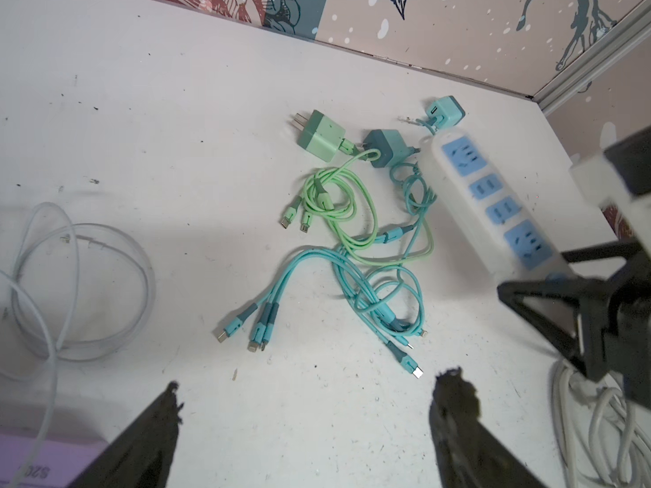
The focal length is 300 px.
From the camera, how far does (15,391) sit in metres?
0.174

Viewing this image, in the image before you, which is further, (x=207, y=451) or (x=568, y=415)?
(x=568, y=415)

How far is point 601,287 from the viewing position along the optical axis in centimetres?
19.8

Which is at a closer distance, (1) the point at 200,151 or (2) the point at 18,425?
(2) the point at 18,425

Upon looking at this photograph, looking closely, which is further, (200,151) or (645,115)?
(645,115)

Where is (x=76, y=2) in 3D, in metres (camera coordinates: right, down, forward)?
(-0.277, -0.251, 0.300)

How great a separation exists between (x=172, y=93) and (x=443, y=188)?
0.294m

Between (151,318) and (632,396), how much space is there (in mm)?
316

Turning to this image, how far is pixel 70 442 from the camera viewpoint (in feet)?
0.521

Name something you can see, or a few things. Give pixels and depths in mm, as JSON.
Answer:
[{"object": "light green charger plug", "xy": [321, 140], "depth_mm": 336}, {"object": "light teal charger", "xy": [445, 110], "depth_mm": 465}, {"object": "dark teal charger", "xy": [383, 150], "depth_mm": 375}]

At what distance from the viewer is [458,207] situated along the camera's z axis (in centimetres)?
28.0

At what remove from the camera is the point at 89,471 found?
0.062m

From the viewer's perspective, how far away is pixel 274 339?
25.4cm

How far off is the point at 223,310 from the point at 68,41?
306 mm

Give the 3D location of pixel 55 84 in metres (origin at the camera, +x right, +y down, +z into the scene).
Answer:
(-0.255, -0.141, 0.256)

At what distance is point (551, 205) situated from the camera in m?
0.523

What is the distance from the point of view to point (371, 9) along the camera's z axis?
472 mm

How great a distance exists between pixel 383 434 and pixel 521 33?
2.231 feet
